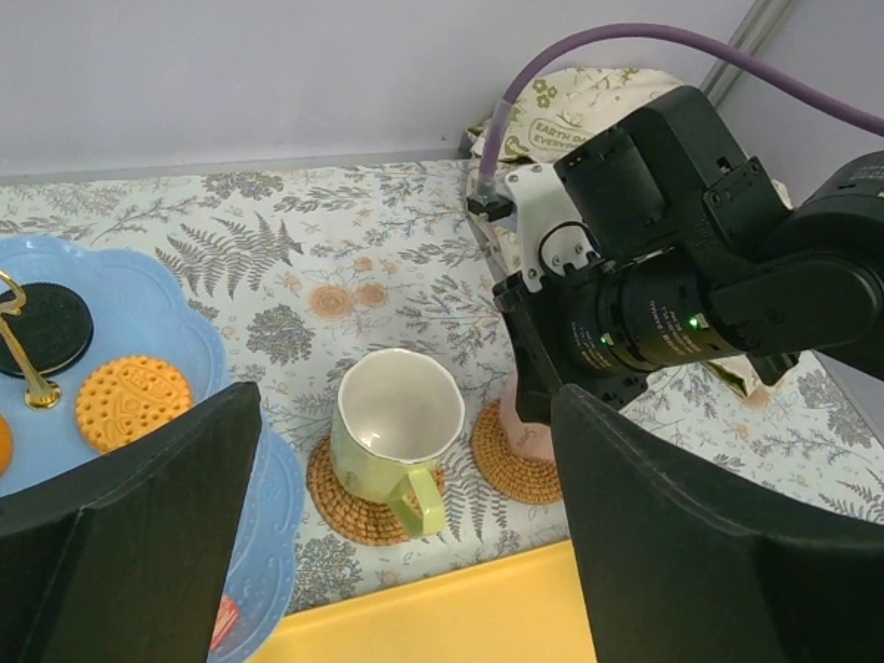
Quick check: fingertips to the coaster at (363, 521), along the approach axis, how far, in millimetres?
About 106 millimetres
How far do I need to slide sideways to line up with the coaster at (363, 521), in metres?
0.037 metres left
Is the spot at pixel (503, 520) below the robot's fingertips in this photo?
Yes
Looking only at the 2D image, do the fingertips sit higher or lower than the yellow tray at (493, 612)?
Higher
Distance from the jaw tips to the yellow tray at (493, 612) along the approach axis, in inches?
About 1.9 inches
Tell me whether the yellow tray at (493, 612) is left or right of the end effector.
Right
